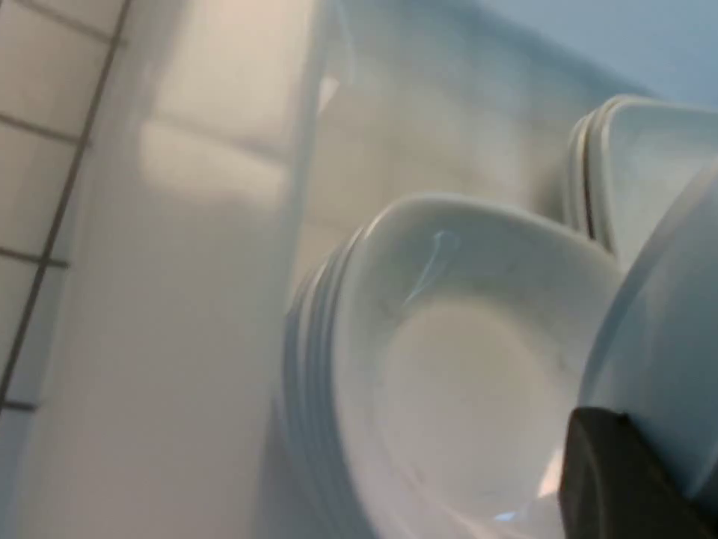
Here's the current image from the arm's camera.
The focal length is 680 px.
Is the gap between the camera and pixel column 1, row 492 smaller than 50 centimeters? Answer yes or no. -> yes
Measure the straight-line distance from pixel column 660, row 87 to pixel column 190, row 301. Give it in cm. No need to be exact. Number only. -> 31
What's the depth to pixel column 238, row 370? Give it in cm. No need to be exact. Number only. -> 22
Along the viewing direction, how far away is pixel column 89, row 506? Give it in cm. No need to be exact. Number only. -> 19
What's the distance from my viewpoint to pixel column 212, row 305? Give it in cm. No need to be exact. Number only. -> 22
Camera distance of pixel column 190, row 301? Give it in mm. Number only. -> 215
